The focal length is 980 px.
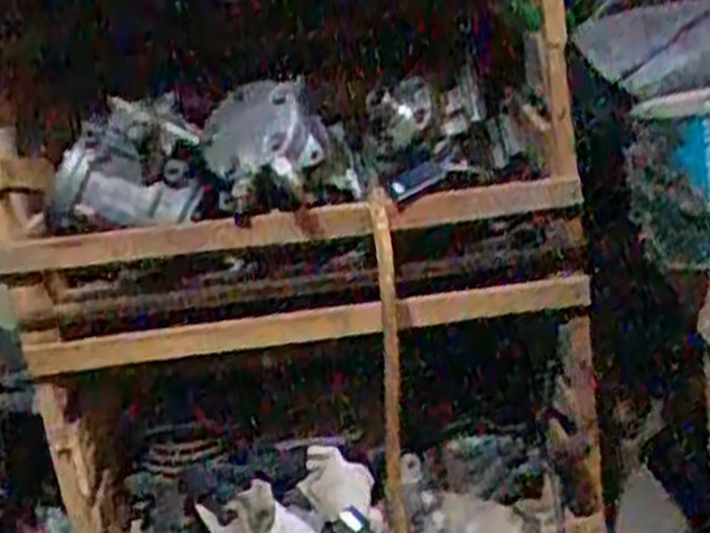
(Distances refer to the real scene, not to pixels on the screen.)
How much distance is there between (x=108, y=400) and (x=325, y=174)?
327mm

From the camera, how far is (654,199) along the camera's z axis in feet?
2.458

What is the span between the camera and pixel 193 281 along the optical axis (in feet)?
3.248

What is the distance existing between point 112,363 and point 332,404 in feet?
0.888

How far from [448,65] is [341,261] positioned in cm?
22.6

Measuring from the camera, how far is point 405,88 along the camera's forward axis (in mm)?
973

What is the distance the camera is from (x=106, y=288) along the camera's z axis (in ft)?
3.268

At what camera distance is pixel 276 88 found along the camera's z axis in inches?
37.05

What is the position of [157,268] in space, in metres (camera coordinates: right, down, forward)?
(-0.196, 0.002, 0.979)

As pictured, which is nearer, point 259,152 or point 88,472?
point 259,152

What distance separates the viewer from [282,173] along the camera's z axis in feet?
3.054

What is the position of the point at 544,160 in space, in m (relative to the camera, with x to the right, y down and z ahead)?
(0.190, -0.107, 0.978)

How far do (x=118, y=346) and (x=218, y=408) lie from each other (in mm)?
145

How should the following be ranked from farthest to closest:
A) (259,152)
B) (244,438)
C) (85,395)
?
1. (244,438)
2. (85,395)
3. (259,152)

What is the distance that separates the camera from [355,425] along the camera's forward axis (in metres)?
1.187

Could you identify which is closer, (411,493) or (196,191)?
(196,191)

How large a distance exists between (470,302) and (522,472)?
0.317 metres

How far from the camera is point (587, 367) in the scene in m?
1.045

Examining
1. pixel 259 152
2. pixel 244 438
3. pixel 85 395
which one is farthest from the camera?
pixel 244 438

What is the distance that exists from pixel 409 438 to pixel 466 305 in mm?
248

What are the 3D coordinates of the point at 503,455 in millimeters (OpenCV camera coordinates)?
(182, 232, 1202)

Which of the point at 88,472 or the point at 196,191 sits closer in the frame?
the point at 196,191

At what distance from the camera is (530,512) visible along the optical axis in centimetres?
111.7
